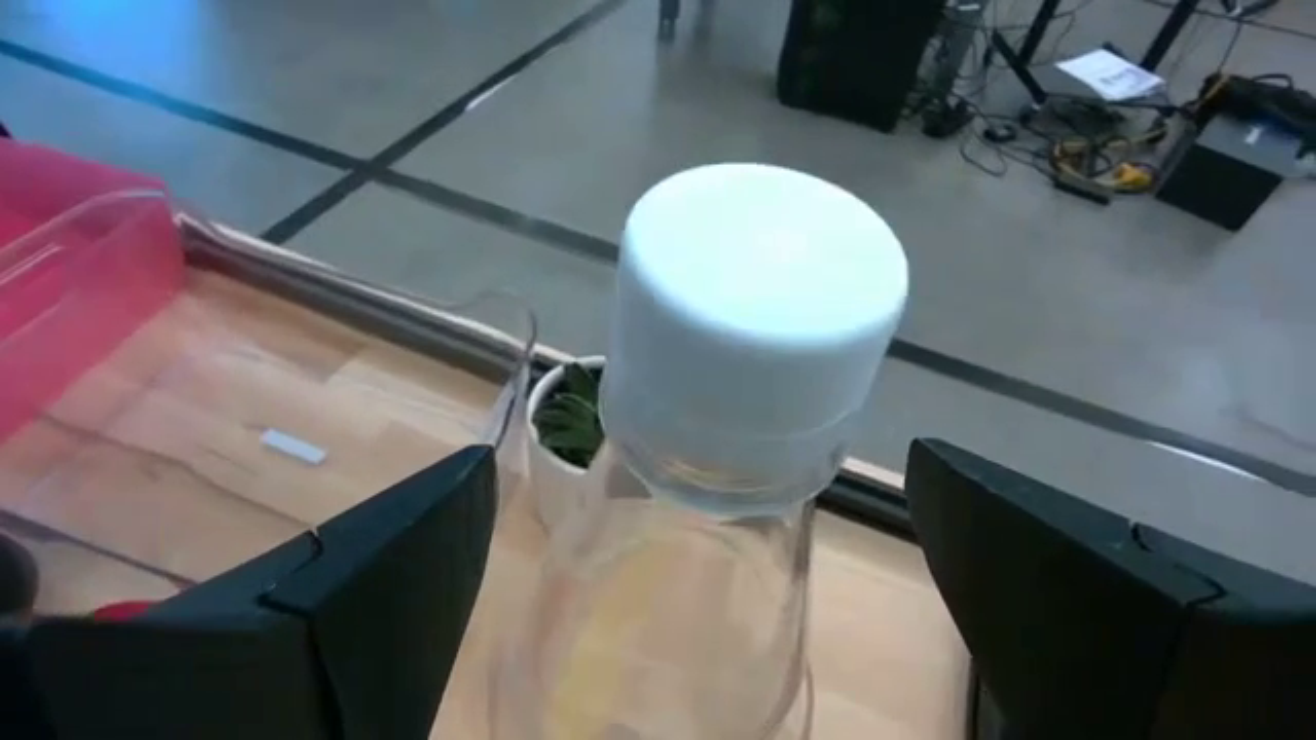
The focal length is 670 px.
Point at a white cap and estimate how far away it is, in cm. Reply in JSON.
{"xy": [765, 268], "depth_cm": 6.5}
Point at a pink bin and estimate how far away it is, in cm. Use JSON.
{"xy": [89, 233], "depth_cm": 35.9}
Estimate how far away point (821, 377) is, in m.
0.064
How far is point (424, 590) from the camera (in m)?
0.080
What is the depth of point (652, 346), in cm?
6.7
